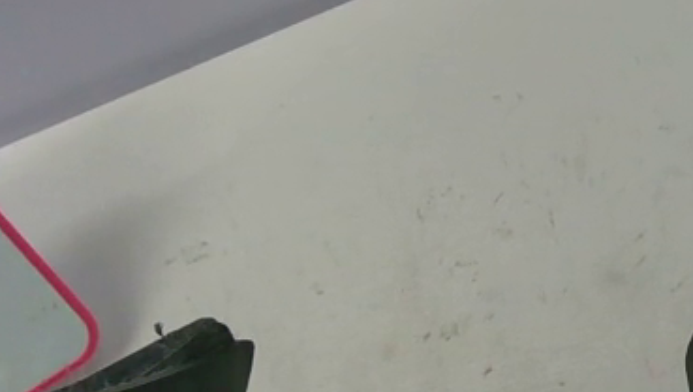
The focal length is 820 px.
- How far is the spot at pixel 51,297 from where the picture was taken?
- approx. 50.2 centimeters
- I'm wondering how far the spot at pixel 81,214 is from the spot at pixel 432,338.
- approx. 34.8 centimeters
- Measure the spot at pixel 32,30 to the spot at pixel 509,27, straight line.
- approx. 39.8 centimeters
- What depth does the camera see the spot at pixel 81,214 at?
- approx. 68.5 centimeters
- Tell me whether the spot at pixel 509,27 is closer to the camera than the spot at pixel 432,338. Reply YES or NO.
- NO
- depth of the spot at pixel 509,201
- approx. 48.5 centimeters
- How far into the scene is the spot at pixel 32,30, counting from the camera?
- approx. 72.3 centimeters
